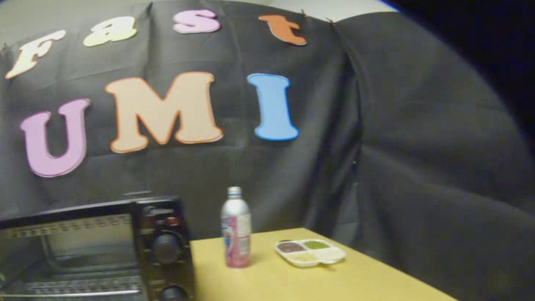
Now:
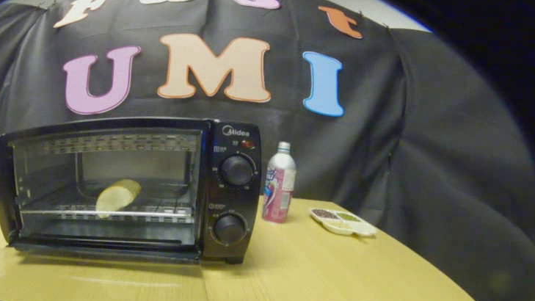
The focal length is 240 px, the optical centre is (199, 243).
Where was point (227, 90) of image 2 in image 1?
[179, 135]
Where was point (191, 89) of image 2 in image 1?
[142, 140]
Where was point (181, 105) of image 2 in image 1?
[136, 158]
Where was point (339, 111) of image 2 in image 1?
[293, 132]
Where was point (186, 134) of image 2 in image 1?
[121, 215]
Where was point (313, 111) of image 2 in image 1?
[266, 139]
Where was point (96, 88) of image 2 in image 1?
[55, 148]
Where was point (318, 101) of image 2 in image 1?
[271, 127]
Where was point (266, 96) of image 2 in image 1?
[217, 134]
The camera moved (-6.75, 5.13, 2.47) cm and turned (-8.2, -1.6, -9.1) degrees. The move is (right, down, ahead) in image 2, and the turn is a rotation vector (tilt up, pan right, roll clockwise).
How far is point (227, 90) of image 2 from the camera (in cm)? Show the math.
Same point in image 1: (179, 135)
Lens distortion: too large to triangulate
Estimated depth ≈ 58.7 cm
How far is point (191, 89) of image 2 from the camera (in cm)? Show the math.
Same point in image 1: (142, 140)
Lens distortion: too large to triangulate
Estimated depth ≈ 58.6 cm
